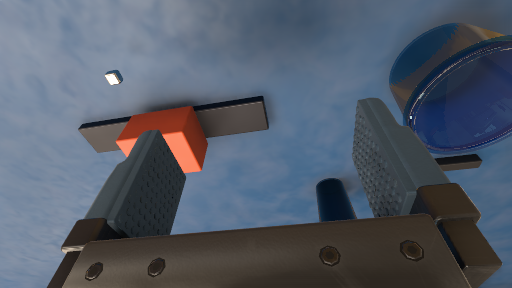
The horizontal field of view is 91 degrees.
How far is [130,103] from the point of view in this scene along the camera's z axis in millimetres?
281

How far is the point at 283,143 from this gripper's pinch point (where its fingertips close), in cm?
18.9

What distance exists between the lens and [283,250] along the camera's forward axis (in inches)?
2.41

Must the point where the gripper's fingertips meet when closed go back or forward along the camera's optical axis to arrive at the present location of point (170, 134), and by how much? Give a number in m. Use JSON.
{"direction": "forward", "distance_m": 0.104}

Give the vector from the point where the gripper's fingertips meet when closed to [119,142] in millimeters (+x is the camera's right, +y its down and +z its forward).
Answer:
(-134, -1, 112)

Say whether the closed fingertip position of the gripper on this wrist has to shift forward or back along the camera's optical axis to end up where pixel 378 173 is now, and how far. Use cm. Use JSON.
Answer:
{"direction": "back", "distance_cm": 3.5}

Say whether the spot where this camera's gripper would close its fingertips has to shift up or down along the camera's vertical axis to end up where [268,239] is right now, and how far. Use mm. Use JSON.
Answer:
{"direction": "down", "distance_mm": 24}

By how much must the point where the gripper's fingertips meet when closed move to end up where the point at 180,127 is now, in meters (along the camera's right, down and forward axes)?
(-0.074, -0.016, 0.108)

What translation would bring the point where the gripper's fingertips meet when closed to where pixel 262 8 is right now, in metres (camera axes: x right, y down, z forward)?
(0.004, -0.115, 0.083)

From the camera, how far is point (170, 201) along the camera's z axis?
12.6cm

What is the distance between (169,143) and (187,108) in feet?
0.142

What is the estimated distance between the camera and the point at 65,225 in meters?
0.461

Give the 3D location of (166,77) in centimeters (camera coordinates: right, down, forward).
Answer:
(-9.2, -6.8, 25.9)

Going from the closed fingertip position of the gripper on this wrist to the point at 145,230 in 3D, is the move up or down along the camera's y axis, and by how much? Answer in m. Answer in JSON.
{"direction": "down", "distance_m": 0.036}

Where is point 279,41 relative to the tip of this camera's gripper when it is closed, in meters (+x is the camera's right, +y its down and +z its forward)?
(0.020, -0.095, 0.101)

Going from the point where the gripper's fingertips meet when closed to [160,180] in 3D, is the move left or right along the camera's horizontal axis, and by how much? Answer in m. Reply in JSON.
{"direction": "left", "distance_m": 0.048}

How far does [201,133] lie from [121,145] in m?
0.080

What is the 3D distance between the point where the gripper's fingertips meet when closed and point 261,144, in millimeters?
187

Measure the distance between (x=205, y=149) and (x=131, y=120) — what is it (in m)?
0.083

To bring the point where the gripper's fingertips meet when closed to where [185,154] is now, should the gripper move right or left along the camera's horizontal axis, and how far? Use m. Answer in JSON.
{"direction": "left", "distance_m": 0.073}
